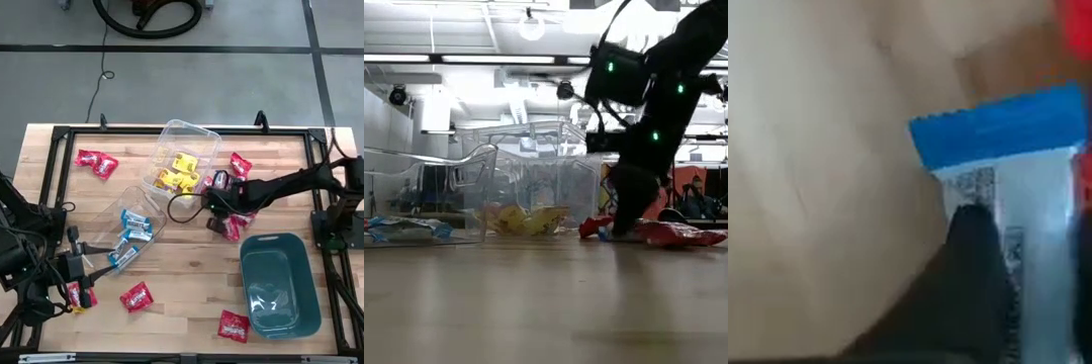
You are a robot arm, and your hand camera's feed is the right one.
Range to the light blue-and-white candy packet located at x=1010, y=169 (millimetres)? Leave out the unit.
99
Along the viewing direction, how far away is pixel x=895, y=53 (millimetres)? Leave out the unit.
117
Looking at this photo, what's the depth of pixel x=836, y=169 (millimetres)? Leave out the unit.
116
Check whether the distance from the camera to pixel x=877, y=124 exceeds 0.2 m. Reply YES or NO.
NO
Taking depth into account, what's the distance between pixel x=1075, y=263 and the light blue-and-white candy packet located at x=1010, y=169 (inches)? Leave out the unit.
0.7
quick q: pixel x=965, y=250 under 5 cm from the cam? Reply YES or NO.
NO
